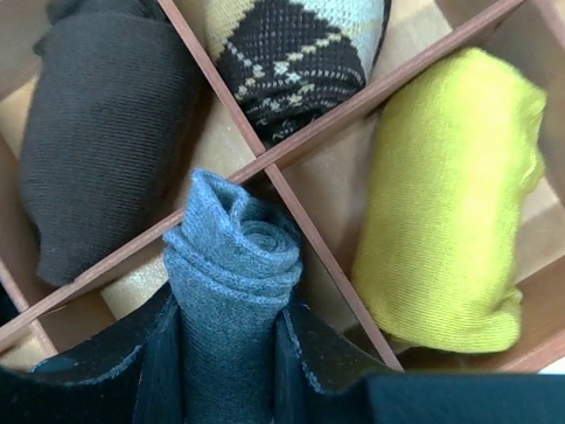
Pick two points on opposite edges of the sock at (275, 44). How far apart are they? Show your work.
Physical span: about 5.0 cm
Edges: (208, 44), (379, 44)
Span in the image = 379 - 208 = 171 px
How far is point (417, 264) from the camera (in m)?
0.130
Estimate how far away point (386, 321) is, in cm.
13.2
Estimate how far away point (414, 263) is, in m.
0.130
